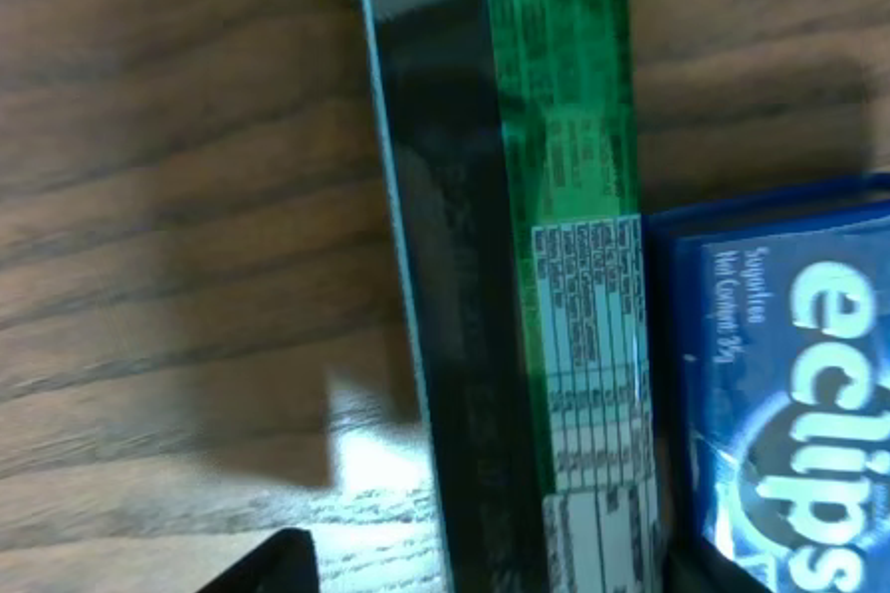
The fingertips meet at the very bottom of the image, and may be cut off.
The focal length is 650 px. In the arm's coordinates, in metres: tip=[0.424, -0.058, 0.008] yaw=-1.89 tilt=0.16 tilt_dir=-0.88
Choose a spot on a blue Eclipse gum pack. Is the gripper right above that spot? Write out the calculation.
Blue Eclipse gum pack: pixel (803, 273)
Spot straight below the gripper: (475, 563)
Error right in the picture ~ 0.040 m
Error up in the picture ~ 0.045 m
Picture right, in the arm's axes = (cos(yaw), sin(yaw)) = (cos(-1.89), sin(-1.89)) = (-0.314, -0.949)
Picture up, in the arm's axes = (-sin(yaw), cos(yaw)) = (0.949, -0.314)
Move = error right * picture right + error up * picture up = 0.040 * (-0.314, -0.949) + 0.045 * (0.949, -0.314) = (0.030, -0.052) m
Goal = tip + move = (0.424, -0.058) + (0.030, -0.052) = (0.454, -0.110) m
Distance to move = sqrt(0.030**2 + (-0.052)**2) = 0.060 m
Lined up (within 0.02 m)? 0.060 >= 0.02, so no
